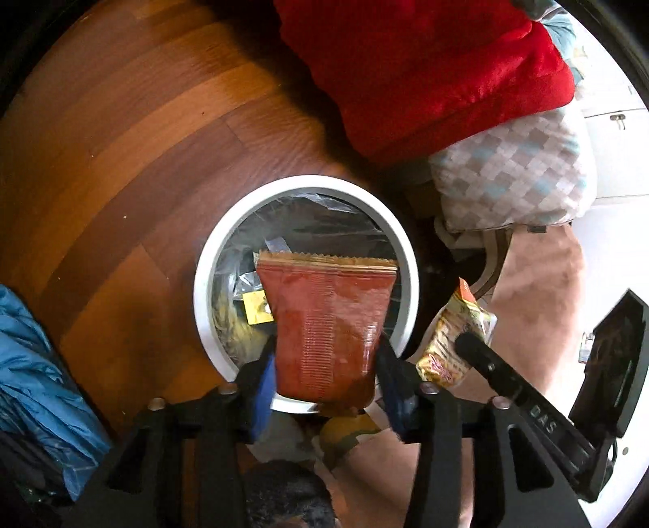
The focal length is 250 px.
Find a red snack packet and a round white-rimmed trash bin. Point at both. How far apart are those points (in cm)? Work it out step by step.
Red snack packet: pixel (327, 303), depth ≈ 11.0 cm
Round white-rimmed trash bin: pixel (327, 186), depth ≈ 24.5 cm
Gap across the image ≈ 10.4 cm
Depth gap = 24.5 - 11.0 = 13.5 cm
Total distance = √(gap across the image² + depth gap²) = √(10.4² + 13.5²) = 17.0 cm
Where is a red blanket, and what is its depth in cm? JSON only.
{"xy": [417, 76], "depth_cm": 28.3}
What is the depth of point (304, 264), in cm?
11.5
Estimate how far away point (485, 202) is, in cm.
36.5
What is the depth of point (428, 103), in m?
0.306
